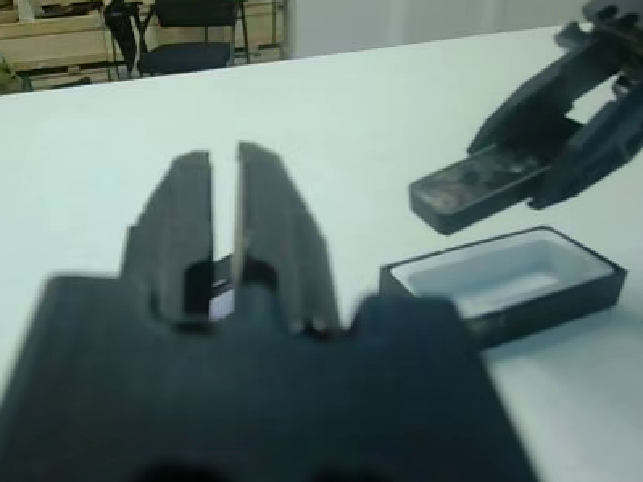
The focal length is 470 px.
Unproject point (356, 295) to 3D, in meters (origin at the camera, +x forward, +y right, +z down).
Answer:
(0.273, 0.018, 0.029)

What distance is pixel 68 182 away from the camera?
376 mm

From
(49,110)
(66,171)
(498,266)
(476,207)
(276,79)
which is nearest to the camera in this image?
(476,207)

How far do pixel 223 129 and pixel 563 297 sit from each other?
343mm

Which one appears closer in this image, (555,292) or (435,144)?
(555,292)

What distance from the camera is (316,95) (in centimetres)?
57.6

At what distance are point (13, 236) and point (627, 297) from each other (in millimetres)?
373

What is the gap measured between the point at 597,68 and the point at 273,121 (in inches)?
12.37

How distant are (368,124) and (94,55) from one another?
242.1cm

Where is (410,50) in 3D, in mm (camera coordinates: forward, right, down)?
(775, 139, -302)

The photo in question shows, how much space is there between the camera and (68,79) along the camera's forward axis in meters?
2.349

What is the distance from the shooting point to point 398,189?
1.237 feet

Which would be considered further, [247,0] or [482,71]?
[247,0]

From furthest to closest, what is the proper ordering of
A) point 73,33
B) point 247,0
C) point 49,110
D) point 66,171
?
1. point 247,0
2. point 73,33
3. point 49,110
4. point 66,171

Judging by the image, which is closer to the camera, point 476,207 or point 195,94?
point 476,207

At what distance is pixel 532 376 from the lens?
0.234 meters

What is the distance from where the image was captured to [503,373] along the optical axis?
23.4 centimetres

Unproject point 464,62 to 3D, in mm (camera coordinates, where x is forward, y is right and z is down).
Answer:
(699, 197, -251)

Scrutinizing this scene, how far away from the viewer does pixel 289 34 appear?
8.794ft

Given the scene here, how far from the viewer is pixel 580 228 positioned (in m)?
0.339

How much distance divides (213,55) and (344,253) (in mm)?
2291

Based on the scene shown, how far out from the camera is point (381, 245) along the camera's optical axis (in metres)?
0.313

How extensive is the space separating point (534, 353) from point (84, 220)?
28.7 cm
